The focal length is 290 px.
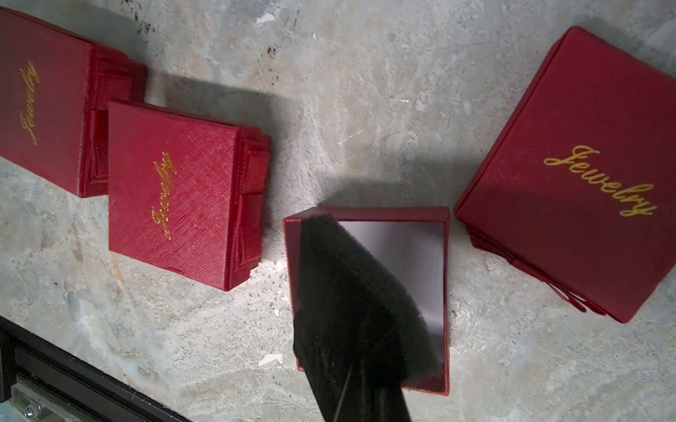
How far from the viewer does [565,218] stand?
114 mm

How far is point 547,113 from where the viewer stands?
0.112 meters

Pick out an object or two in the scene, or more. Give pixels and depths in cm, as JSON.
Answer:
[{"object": "red lid", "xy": [610, 173], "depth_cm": 10.6}]

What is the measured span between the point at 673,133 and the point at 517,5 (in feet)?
0.266

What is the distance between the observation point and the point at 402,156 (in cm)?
15.5

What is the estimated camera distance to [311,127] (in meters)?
0.171

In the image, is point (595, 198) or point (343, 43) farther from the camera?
point (343, 43)

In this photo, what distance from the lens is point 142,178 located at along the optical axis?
17.3 cm

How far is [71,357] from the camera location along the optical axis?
288mm

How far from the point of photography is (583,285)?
0.115 metres

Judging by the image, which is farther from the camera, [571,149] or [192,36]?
[192,36]

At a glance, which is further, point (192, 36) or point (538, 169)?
point (192, 36)

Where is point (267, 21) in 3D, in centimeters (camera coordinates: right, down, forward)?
(-3.9, -10.0, 17.0)

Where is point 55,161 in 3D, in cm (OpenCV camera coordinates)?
(-16.9, -2.8, 19.6)

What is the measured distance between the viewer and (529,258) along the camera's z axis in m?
0.121

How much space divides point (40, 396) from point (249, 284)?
0.896 ft

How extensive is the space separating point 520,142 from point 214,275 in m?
0.166

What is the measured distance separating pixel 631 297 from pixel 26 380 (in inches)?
19.06
